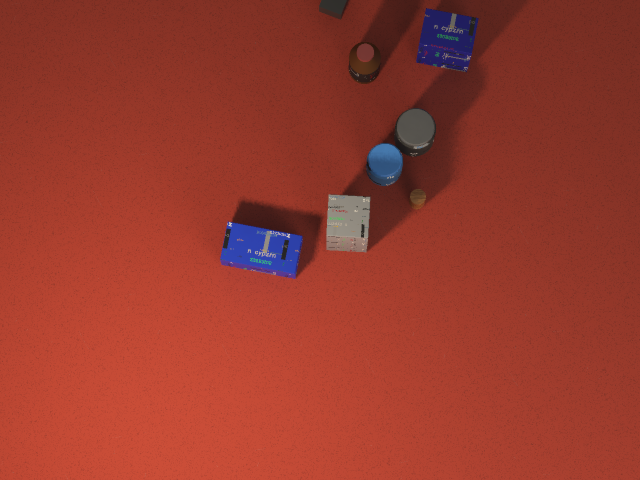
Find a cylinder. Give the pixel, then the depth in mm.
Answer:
(417,199), 4657 mm

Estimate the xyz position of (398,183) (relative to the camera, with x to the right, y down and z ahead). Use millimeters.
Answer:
(139, -100, 4722)

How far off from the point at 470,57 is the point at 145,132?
59.8 cm

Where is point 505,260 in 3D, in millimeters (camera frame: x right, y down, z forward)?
(328, 36, 4703)

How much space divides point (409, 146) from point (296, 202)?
23.4cm

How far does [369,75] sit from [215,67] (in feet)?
0.936

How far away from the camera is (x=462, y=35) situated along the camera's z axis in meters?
4.586

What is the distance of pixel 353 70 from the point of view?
4.663 metres

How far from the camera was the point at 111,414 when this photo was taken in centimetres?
467.0

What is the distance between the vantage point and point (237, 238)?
15.188 ft

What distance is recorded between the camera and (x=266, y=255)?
4.625 meters

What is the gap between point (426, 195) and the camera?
4.719m

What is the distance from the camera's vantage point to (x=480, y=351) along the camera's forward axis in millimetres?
4683

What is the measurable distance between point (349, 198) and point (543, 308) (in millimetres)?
430

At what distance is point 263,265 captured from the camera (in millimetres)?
4623
